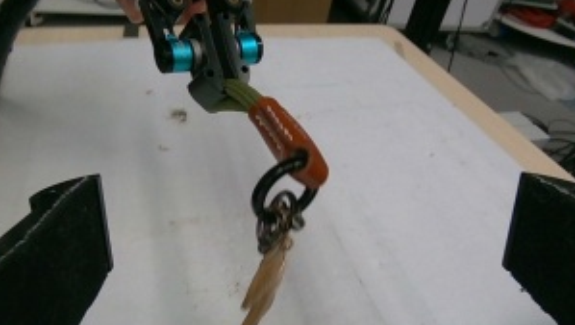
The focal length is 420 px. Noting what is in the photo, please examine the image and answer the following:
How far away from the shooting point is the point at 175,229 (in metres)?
0.311

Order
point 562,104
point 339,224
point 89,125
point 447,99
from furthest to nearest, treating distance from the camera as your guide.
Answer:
point 562,104, point 447,99, point 89,125, point 339,224

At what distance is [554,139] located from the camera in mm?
1905

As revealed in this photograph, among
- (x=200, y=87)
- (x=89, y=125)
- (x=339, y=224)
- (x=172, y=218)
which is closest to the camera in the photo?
(x=200, y=87)

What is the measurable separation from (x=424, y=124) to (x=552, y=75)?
2399mm

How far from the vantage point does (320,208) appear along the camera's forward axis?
1.166 feet

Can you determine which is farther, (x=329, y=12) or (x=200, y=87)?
(x=329, y=12)

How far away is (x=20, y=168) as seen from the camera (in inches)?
13.06

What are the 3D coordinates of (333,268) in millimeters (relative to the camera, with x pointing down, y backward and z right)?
(78, -310, 34)

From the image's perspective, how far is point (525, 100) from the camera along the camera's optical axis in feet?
7.074

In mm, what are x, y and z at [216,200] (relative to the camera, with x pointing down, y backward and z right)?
(32, -341, -59)

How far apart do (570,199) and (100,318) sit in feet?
0.832

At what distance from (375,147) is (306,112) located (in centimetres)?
8.4

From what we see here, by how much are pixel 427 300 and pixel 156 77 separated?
35.9 cm

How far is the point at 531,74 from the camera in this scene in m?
2.411

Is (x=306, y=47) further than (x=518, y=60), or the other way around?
(x=518, y=60)

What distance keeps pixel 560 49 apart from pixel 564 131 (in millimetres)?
1116

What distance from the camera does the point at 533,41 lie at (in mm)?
2822

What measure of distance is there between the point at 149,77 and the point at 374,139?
25.9cm

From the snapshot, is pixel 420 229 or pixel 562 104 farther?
pixel 562 104

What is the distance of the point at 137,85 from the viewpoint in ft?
1.486

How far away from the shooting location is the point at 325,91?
50.9cm

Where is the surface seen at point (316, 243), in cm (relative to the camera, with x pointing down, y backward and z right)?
(6.3, -32.6, 2.2)
